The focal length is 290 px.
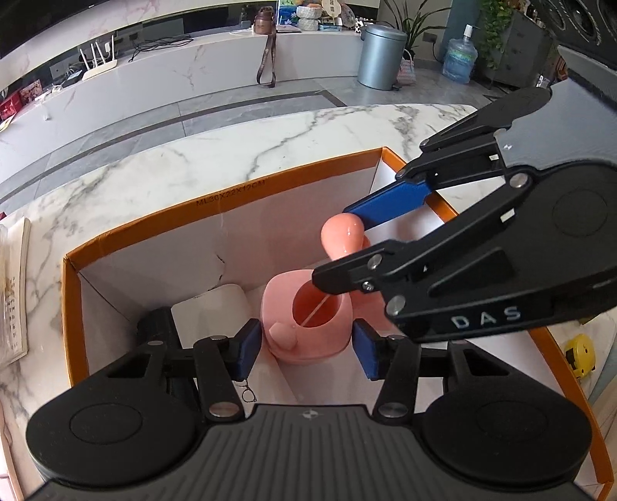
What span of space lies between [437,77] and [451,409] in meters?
2.607

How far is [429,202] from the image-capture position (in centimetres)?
15.8

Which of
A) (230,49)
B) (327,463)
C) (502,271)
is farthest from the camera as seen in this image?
(230,49)

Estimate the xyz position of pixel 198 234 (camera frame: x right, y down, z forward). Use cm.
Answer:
(-6.4, -1.3, 15.6)

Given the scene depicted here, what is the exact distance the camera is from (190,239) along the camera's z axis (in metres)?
0.156

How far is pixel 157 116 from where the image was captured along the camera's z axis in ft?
3.779

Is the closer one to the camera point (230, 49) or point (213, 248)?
point (213, 248)

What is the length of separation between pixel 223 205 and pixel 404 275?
10.3 cm

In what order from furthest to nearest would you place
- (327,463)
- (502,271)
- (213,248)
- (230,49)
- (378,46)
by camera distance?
(378,46), (230,49), (213,248), (502,271), (327,463)

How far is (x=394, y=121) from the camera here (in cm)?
43.9

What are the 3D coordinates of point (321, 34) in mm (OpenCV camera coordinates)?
(71, -1253, 1264)

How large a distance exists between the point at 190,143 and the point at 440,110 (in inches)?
19.38

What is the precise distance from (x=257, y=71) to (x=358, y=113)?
3.987 ft

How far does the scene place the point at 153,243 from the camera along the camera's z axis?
14.3 cm

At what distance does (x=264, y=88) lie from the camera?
4.462ft

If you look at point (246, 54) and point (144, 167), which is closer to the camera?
point (144, 167)

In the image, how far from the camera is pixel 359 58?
1471mm

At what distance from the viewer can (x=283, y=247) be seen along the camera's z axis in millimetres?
204

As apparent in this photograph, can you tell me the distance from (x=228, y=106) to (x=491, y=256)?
1422 mm

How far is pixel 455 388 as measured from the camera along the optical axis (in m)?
0.064

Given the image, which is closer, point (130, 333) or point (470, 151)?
point (470, 151)

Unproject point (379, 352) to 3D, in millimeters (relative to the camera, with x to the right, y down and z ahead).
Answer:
(26, 35, 100)

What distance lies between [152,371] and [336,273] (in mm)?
84
